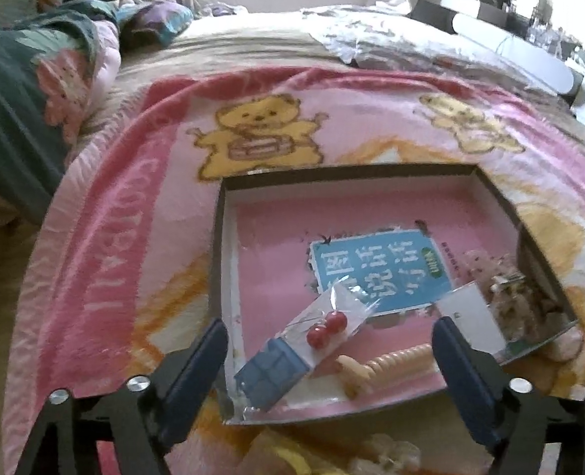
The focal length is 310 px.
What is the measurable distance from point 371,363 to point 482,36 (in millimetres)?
2250

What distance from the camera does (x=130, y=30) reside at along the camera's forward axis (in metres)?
0.78

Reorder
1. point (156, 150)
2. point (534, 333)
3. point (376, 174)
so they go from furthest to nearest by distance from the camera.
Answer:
point (156, 150) → point (376, 174) → point (534, 333)

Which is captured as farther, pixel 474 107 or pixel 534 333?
pixel 474 107

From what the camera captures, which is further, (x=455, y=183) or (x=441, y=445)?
(x=455, y=183)

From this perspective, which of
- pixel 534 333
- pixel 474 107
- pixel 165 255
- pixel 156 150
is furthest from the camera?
pixel 474 107

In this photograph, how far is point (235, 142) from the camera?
403mm

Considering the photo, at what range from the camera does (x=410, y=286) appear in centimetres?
25.1

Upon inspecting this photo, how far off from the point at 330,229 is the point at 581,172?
540 mm

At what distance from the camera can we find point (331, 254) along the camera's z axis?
0.28 metres

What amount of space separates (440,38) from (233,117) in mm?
1129

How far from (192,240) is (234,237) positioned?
1.72 inches

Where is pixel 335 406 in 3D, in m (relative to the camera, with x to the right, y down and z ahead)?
(0.027, 0.117, 0.189)

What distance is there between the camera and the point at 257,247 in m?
0.28

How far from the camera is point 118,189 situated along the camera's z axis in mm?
344

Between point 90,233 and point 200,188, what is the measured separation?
0.14 meters

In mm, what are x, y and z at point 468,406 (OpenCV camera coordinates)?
(51, 50, 70)

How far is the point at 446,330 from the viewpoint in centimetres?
9.2

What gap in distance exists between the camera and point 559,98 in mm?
667

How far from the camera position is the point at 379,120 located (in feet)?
1.47

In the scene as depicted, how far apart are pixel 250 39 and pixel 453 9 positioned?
6.222 ft

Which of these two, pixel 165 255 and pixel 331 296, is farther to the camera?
pixel 165 255

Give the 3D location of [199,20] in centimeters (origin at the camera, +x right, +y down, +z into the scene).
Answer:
(-49.1, -105.6, 118.1)
